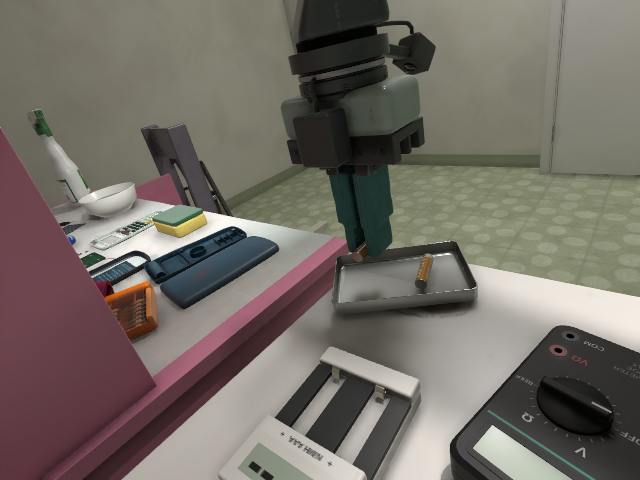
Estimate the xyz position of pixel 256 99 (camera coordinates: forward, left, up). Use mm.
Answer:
(2905, 514, 1138)

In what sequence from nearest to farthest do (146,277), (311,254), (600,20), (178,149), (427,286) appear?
(427,286), (311,254), (146,277), (178,149), (600,20)

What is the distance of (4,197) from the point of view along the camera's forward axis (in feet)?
0.780

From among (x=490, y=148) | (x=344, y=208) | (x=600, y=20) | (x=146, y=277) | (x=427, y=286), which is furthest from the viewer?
(x=490, y=148)

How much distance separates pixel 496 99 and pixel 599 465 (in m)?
2.565

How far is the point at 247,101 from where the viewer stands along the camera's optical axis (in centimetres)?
284.5

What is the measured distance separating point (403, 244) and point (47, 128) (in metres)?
1.488

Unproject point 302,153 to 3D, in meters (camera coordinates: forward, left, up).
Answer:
(0.253, 0.012, 0.061)

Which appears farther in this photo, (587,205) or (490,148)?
(490,148)

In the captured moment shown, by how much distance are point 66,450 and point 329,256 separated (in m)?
0.329

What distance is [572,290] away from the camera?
0.279 meters

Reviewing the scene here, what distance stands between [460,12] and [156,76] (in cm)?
194.2

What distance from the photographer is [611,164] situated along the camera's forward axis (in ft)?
6.518

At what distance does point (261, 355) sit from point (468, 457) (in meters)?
0.169

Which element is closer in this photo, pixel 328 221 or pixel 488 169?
pixel 328 221

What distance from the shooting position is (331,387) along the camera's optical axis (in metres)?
0.232

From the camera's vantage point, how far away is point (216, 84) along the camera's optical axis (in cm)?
262.5

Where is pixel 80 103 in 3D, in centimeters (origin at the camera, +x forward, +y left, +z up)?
(202.7, 135.3, 77.1)

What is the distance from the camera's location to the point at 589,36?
70.72 inches

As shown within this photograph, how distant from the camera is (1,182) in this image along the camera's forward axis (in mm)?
235

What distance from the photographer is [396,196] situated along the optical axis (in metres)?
2.405

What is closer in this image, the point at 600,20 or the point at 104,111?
the point at 600,20

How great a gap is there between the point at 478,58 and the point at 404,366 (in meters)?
2.522
